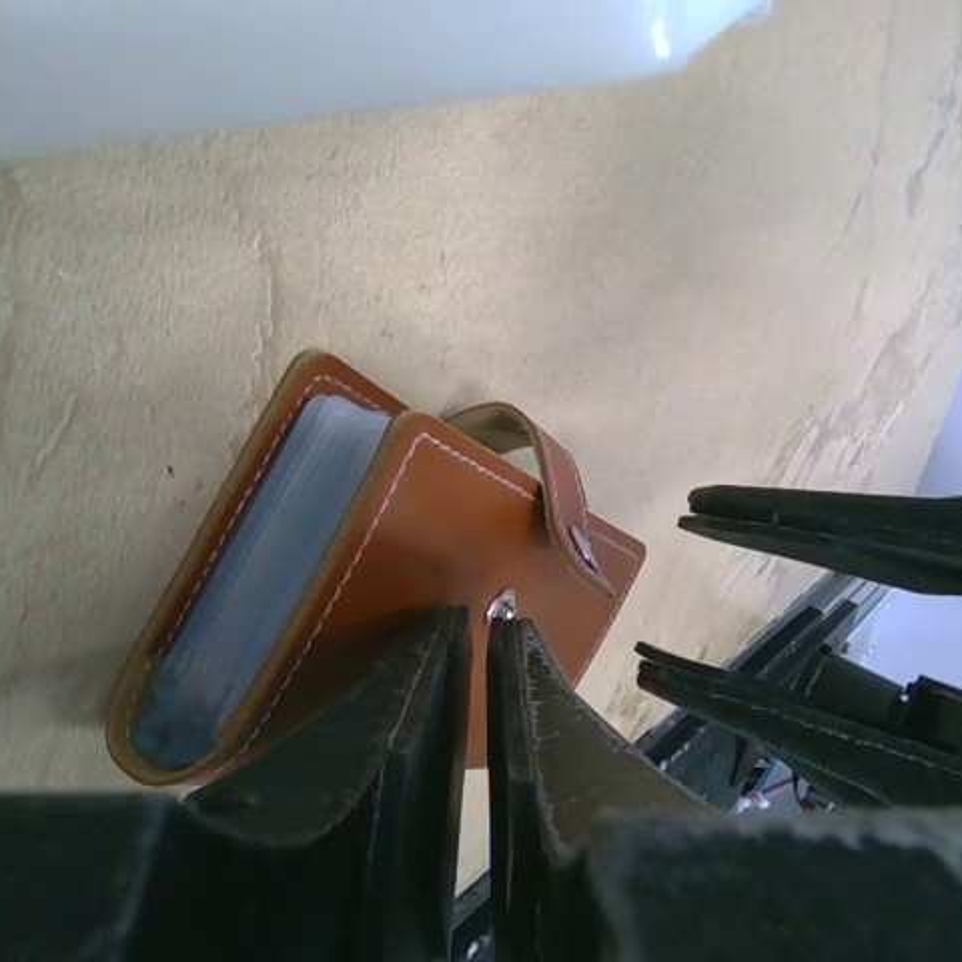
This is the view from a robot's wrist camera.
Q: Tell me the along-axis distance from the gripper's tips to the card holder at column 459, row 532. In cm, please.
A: I'd say 1.3 centimetres.
